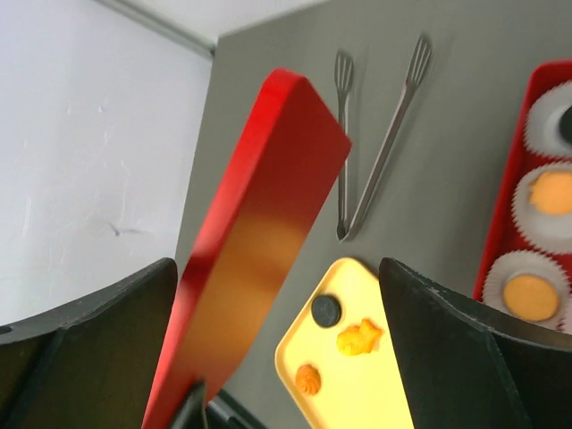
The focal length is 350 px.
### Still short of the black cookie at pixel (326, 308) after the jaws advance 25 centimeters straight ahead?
no

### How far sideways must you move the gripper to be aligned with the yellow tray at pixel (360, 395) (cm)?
10.0 centimeters to the right

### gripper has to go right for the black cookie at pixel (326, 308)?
yes

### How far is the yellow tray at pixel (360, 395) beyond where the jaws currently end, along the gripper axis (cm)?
about 3.1 centimeters

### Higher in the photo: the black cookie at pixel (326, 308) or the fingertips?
the fingertips

